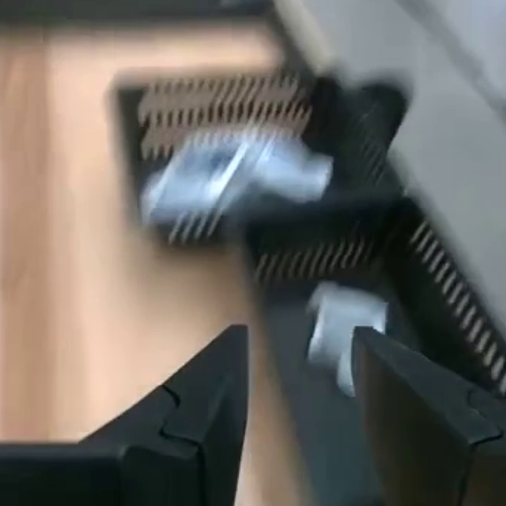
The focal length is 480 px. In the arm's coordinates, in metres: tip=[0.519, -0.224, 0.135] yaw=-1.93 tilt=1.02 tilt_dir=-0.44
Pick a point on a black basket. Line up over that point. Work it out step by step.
Black basket: at (289, 101)
Spot straight below the gripper: (237, 487)
Offset right in the image ~ 0.026 m
Offset up in the image ~ 0.239 m
Image right, in the arm's axes = (cos(yaw), sin(yaw)) = (cos(-1.93), sin(-1.93)) = (-0.352, -0.936)
Image up, in the arm's axes = (-sin(yaw), cos(yaw)) = (0.936, -0.352)
Move = offset right * image right + offset up * image up = 0.026 * (-0.352, -0.936) + 0.239 * (0.936, -0.352) = (0.215, -0.108) m
Target = tip + move = (0.519, -0.224) + (0.215, -0.108) = (0.734, -0.332) m
Distance to move = sqrt(0.215**2 + (-0.108)**2) = 0.241 m
Lined up before moving (within 0.02 m)? 0.241 >= 0.02, so no
